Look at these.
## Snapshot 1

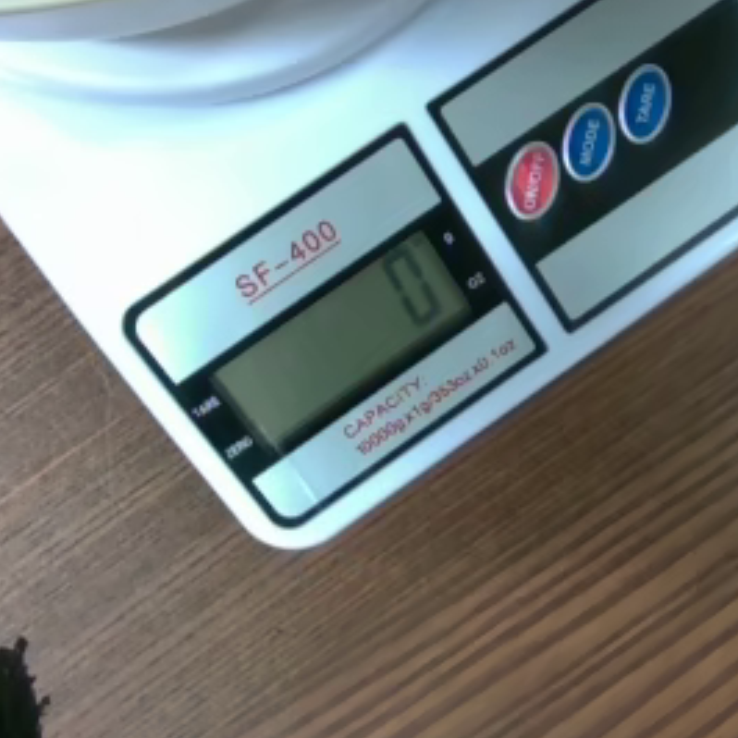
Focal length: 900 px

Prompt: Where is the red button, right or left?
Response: right

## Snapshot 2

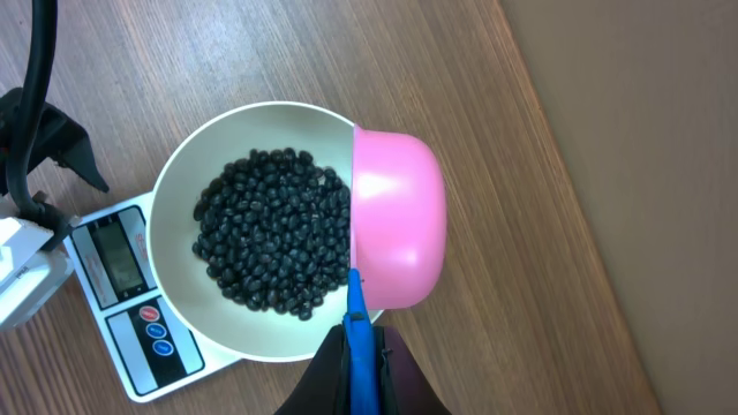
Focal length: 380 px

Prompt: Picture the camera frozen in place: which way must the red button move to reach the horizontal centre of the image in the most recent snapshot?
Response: right

